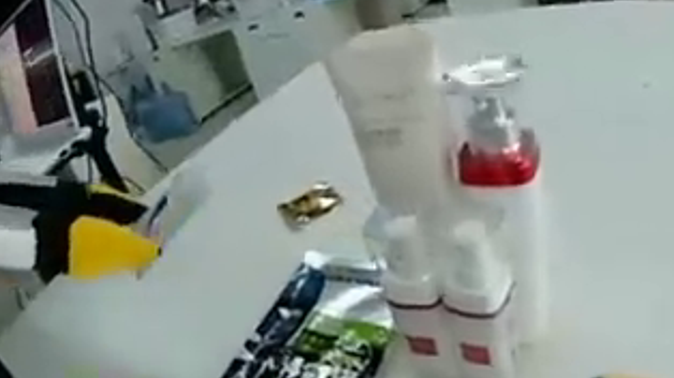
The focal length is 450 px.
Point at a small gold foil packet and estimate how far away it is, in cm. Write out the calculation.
Pixel: (312, 200)
Opposite edges: (282, 219), (337, 191)
Size in the image = sqrt((337 - 282)^2 + (219 - 191)^2) = 62 px
Physical size: about 6.7 cm
Distance = focal length * physical size / size in the image = 450 * 6.7 / 62 = 48.6 cm
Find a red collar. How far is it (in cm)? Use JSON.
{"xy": [499, 166], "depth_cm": 19.8}
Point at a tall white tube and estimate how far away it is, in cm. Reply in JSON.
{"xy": [393, 129], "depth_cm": 21.9}
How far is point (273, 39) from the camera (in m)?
2.837
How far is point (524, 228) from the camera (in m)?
0.208
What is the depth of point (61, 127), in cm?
59.9
